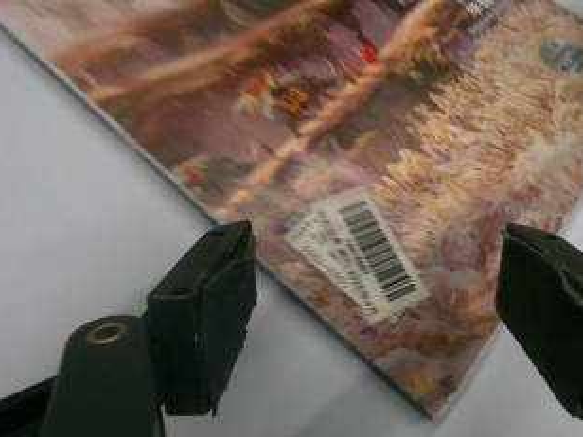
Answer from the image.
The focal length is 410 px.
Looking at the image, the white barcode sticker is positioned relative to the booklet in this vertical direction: down.
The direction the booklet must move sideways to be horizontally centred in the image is left.
